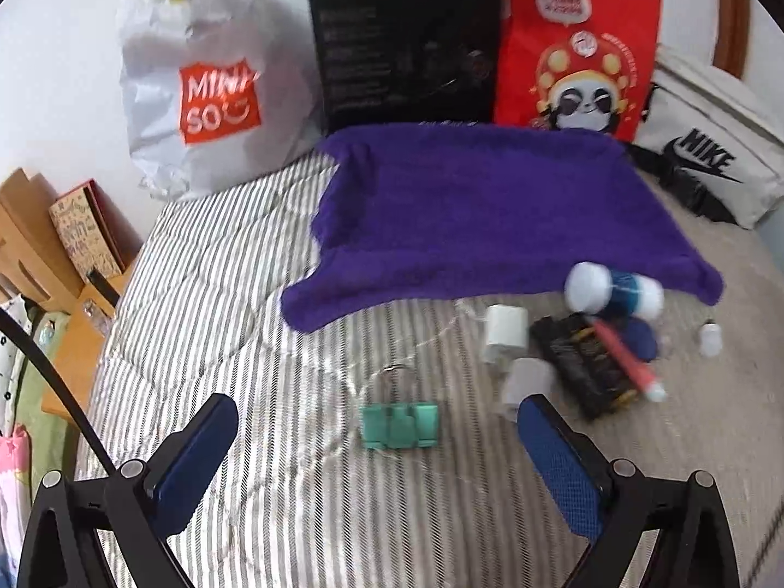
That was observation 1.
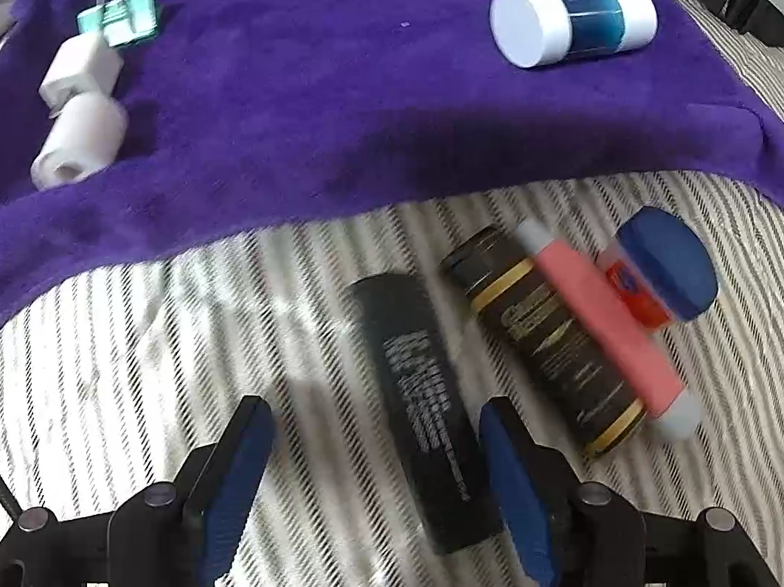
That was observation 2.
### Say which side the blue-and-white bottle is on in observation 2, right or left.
right

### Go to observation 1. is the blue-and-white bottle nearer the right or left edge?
right

